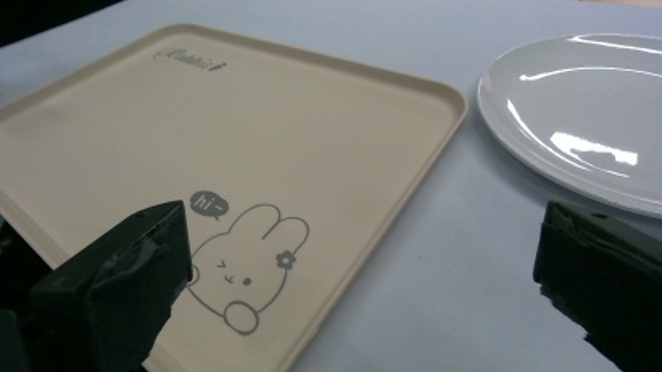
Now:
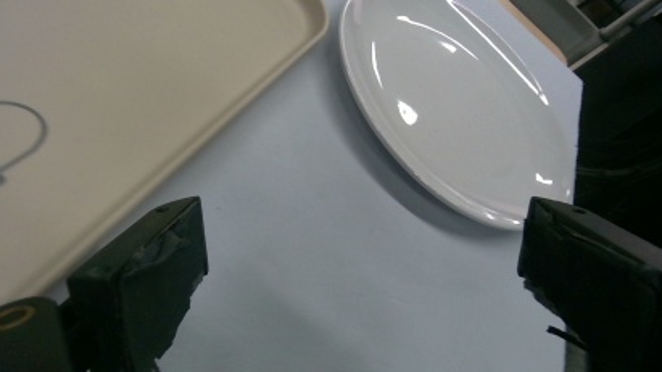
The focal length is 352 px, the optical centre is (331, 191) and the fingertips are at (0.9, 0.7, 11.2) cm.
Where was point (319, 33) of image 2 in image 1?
[462, 114]
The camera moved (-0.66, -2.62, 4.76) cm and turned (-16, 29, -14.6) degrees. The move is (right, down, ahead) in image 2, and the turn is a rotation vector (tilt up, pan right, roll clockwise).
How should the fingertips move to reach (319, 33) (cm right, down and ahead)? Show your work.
In image 1: (462, 114)
Lens distortion: small
Corrected for the turn = (462, 114) rotated by (16, -29, 14.6) degrees = (310, 25)
Parallax in x = 310 - 319 = -9 px, too small to triangulate
Depth ≈ 20.2 cm
Right of the camera = (x - centre x) * depth / focal length = (319 - 331) * 20.2 / 352 = -0.7 cm
Down from the camera = (y - centre y) * depth / focal length = (33 - 191) * 20.2 / 352 = -9.1 cm
From the fingertips = (right, down, depth) - fingertips = (-0.7, -9.1, 20.2) - (0.9, 0.7, 11.2) = (-1.6, -9.8, 9.0) cm
Between the fingers? no
